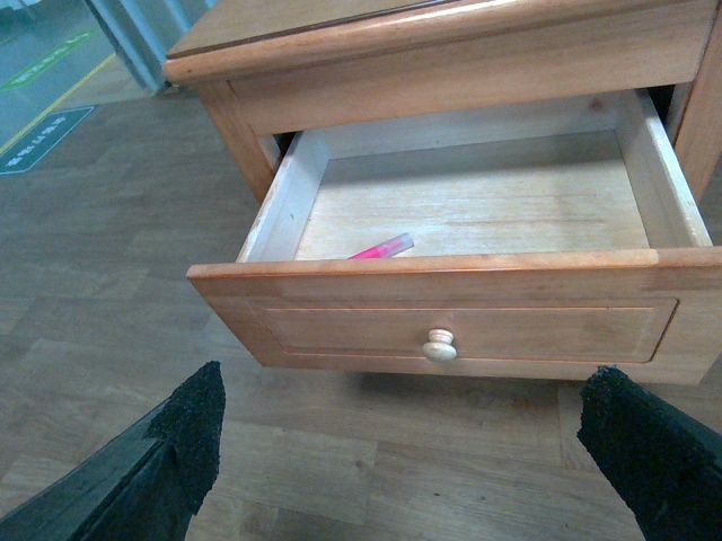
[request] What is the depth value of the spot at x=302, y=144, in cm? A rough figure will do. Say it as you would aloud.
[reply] Forty-nine centimetres.
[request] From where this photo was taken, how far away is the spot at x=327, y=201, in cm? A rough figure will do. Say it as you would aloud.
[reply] Fifty-one centimetres.
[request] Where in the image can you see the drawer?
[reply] x=451, y=266
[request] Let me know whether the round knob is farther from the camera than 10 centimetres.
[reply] Yep.
